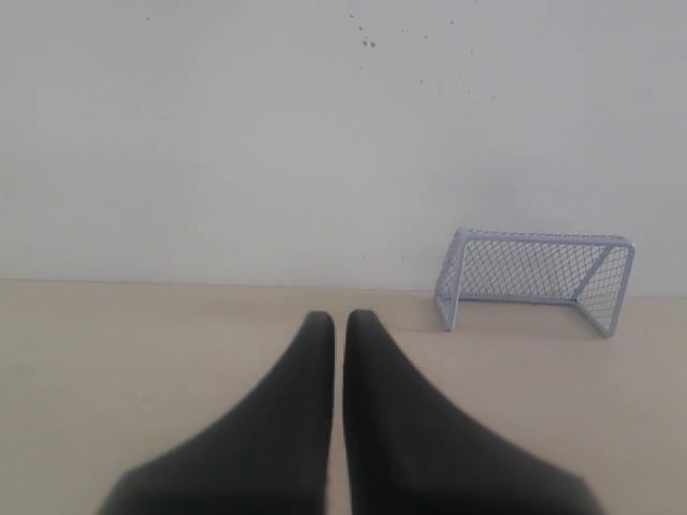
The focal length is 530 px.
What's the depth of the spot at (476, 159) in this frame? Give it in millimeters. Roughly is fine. About 664 millimeters
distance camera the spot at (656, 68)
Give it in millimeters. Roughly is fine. About 627 millimeters
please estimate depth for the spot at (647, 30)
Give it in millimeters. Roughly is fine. About 611 millimeters
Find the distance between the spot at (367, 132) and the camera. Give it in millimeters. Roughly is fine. About 646 millimeters
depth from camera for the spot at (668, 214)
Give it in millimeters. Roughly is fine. About 699 millimeters
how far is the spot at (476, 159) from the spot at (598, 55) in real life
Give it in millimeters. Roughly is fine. About 178 millimeters
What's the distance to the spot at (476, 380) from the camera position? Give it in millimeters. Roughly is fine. About 544 millimeters
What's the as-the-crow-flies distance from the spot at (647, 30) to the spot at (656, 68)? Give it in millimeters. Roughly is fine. About 46 millimeters
